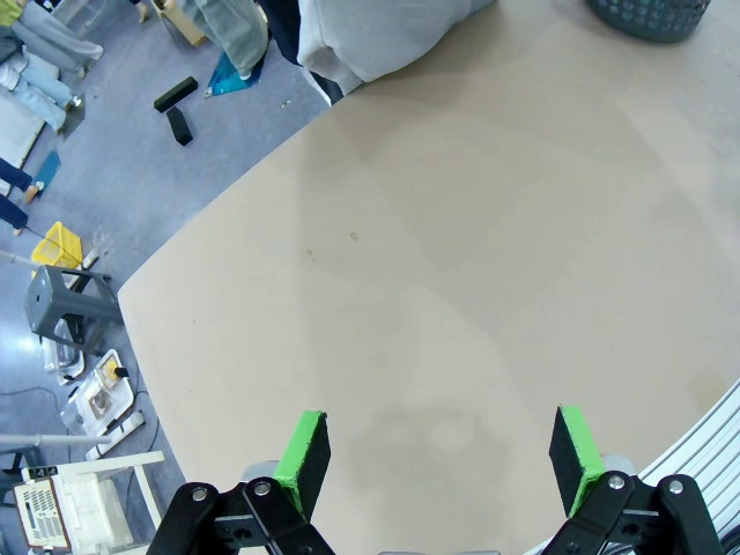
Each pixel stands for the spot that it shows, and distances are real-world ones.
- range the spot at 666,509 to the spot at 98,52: 380.2cm
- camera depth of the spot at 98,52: 248.5cm
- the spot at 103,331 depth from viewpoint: 173.5cm
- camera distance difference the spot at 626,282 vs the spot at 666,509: 30.7cm
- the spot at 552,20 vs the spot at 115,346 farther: the spot at 115,346
